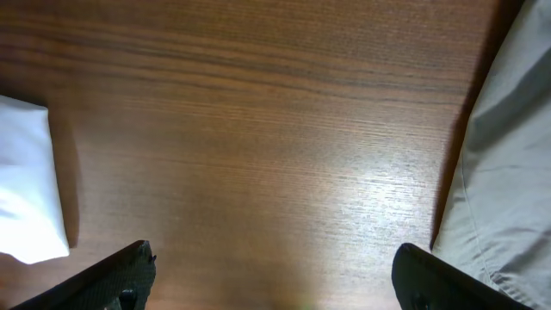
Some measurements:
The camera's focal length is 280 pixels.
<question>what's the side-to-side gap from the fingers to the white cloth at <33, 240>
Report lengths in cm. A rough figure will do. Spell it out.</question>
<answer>Left: twenty-three centimetres.</answer>
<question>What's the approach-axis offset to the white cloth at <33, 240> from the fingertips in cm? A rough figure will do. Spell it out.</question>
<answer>Thirteen centimetres.</answer>
